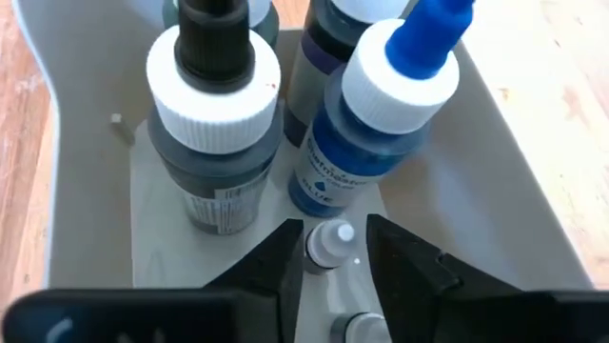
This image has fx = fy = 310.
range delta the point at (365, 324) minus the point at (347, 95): 0.043 m.
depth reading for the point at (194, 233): 0.142 m.
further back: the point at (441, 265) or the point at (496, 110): The point at (496, 110).
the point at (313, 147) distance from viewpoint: 0.110 m.
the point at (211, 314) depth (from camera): 0.035 m.
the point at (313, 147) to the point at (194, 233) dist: 0.073 m.
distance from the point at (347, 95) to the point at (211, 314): 0.064 m.
